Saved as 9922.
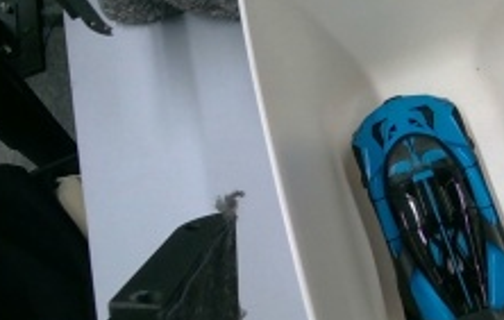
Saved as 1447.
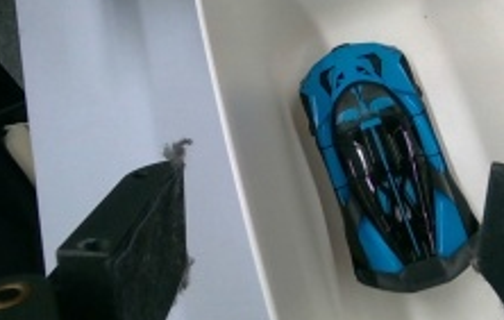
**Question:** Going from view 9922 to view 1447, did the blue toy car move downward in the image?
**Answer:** no

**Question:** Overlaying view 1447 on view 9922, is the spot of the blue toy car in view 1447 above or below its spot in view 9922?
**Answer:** above

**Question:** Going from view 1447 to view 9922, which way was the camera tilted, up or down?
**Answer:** up

